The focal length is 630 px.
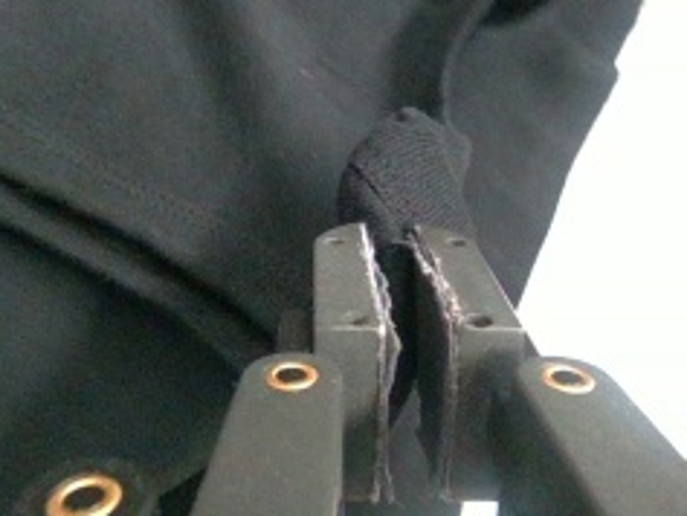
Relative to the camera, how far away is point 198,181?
6.24 inches

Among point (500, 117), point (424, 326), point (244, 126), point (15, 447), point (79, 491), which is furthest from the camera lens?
point (500, 117)

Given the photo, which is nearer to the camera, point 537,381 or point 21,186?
point 537,381

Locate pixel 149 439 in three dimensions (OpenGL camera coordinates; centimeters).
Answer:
(-3.7, -3.4, -12.0)

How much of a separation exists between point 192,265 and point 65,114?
5.0cm

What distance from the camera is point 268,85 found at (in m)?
0.179

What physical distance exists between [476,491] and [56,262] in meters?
0.099

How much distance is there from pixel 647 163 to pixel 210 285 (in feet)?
0.656

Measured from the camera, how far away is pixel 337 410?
6.6 centimetres

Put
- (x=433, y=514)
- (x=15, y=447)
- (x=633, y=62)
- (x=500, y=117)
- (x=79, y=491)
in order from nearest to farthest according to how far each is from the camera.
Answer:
1. (x=79, y=491)
2. (x=15, y=447)
3. (x=433, y=514)
4. (x=500, y=117)
5. (x=633, y=62)

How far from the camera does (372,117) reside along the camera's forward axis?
19.5 cm

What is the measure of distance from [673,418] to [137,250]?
174 millimetres

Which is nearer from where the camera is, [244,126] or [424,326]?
[424,326]

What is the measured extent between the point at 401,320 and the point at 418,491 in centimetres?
5.9

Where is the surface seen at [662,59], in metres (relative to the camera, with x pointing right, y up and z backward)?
(0.153, 0.095, -0.299)

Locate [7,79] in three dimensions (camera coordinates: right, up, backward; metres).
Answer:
(-0.078, 0.041, -0.143)

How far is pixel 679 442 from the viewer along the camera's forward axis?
200 mm

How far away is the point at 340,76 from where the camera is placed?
0.198m

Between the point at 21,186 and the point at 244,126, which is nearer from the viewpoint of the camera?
the point at 21,186

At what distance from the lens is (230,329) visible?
0.443 ft

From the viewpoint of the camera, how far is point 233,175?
0.164m

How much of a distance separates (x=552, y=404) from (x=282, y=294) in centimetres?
9.1

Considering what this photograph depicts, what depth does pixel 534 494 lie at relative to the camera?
0.065 meters
